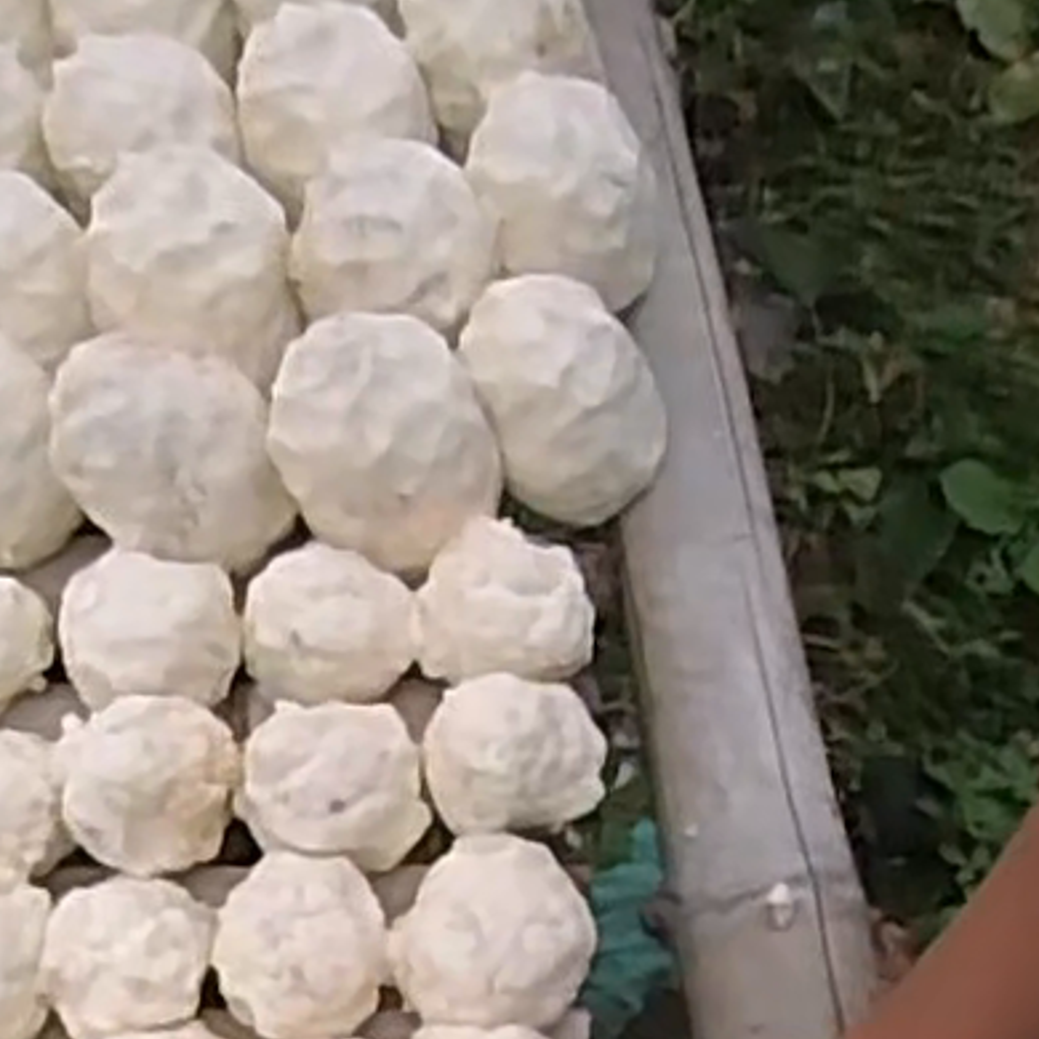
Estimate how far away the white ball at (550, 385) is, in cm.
78.9
